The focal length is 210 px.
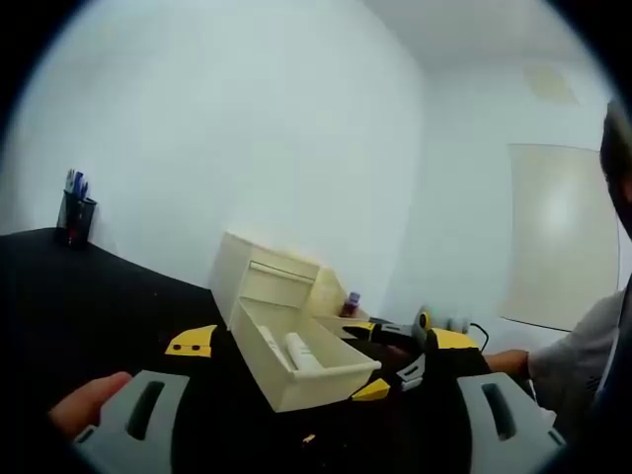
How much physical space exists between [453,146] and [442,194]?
0.281m

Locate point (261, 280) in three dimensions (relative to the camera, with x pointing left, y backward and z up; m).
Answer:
(0.092, -0.314, -0.069)

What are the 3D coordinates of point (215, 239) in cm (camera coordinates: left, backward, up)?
(24.8, -45.4, -0.6)

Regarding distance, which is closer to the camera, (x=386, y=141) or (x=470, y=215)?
(x=470, y=215)

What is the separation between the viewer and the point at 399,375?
213mm

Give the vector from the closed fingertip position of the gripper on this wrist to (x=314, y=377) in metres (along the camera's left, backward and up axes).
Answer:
(0.002, -0.029, -0.073)

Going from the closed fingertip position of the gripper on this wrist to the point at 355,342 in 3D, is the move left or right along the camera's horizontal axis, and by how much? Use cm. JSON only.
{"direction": "right", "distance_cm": 8.7}

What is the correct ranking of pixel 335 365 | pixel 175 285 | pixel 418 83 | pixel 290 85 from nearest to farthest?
pixel 335 365, pixel 175 285, pixel 290 85, pixel 418 83

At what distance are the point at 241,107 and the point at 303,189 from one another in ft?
0.971

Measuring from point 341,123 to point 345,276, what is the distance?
53.4 centimetres

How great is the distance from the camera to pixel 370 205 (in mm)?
772

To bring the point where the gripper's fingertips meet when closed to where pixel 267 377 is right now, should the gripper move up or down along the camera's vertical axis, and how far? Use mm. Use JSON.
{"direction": "down", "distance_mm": 89}

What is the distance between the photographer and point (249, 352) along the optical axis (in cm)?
21.6

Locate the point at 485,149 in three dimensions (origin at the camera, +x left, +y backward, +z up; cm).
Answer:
(-77.4, -68.4, 40.9)

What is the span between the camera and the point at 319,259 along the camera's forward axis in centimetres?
65.0

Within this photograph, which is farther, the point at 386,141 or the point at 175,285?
the point at 386,141

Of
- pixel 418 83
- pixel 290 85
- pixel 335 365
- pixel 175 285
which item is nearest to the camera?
pixel 335 365

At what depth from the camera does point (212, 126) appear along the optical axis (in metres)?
0.409

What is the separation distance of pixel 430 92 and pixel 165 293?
5.396 ft

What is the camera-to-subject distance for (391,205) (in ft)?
2.812

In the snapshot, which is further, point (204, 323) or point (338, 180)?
point (338, 180)

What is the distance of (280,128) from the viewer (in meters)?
0.522

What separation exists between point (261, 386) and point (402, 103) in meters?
1.223

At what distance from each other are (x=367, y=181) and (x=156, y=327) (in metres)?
0.758

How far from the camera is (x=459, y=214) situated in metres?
0.745

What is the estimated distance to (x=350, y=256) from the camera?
731 millimetres

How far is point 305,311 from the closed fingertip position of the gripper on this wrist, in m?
0.265
